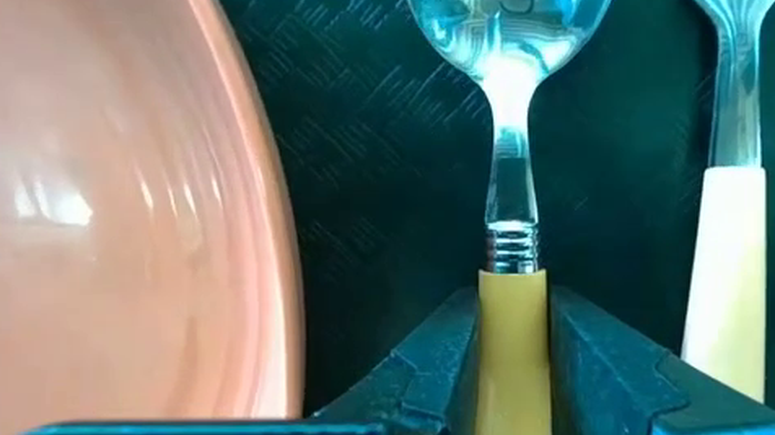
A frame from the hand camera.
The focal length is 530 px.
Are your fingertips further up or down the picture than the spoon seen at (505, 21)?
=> down
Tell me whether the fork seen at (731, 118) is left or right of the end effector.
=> right
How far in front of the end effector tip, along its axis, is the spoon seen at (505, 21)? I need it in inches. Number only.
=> 0.3
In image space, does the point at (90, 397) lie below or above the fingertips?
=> below
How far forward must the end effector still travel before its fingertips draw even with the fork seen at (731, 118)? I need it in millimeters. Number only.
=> 7
